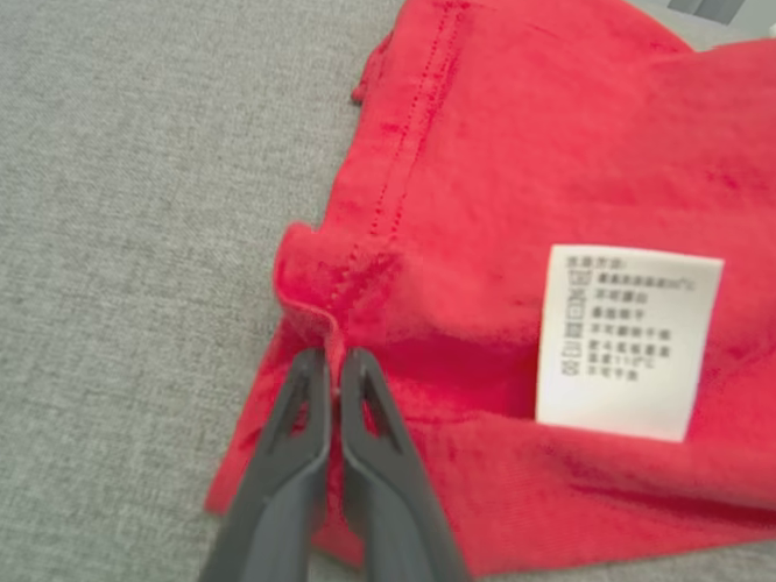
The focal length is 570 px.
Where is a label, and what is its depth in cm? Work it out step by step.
Position in the image: (629, 342)
Edge pixels: (612, 432), (637, 248)
Span in the image = sqrt((637 - 612)^2 + (432 - 248)^2) = 186 px
Real span: about 3.3 cm
Depth = focal length * real span / span in the image = 570 * 3.3 / 186 = 10.1 cm
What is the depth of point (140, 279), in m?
0.12
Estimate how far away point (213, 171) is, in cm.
14.4
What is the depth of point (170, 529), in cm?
9.4
